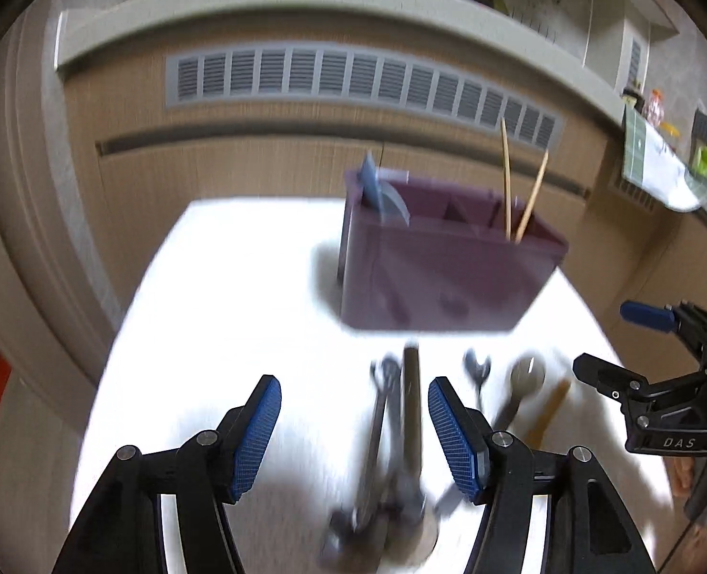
**Question:** Find the distance between the surface at x=127, y=362 and the surface at x=103, y=333.
A. 651 mm B. 388 mm
**Answer:** B

**Question:** Find the distance between the surface at x=323, y=97 and the surface at x=409, y=250.
A. 264 mm B. 448 mm
**Answer:** A

**Question:** Find the distance between the surface at x=451, y=431 and the surface at x=372, y=241.
A. 122 mm B. 56 mm
**Answer:** A

**Question:** Is the surface at x=103, y=333 in front of the surface at x=372, y=241, as seen from the camera?
A. Yes B. No
**Answer:** B

**Question:** Need depth of the surface at x=127, y=362 from the camera.
A. 174 mm B. 98 mm C. 311 mm
**Answer:** A

